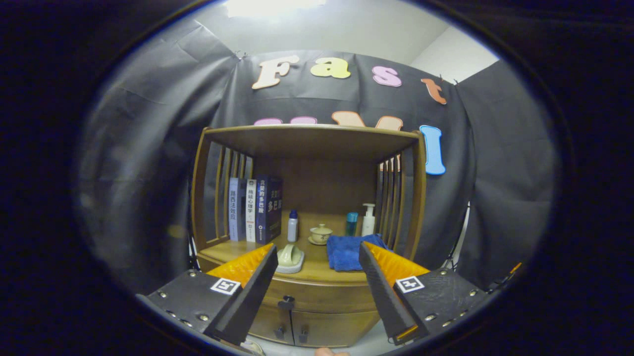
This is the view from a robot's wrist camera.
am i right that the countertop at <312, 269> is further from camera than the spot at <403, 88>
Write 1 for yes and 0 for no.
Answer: 0
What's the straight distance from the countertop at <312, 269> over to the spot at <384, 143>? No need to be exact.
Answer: ~41 centimetres
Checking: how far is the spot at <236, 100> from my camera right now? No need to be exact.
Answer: ~74 centimetres
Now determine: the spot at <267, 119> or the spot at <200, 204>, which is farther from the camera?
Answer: the spot at <267, 119>
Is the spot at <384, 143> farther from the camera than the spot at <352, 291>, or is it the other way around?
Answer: the spot at <384, 143>
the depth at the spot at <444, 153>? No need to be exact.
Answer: ~68 centimetres
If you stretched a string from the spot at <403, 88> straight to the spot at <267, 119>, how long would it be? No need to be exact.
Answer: ~84 centimetres
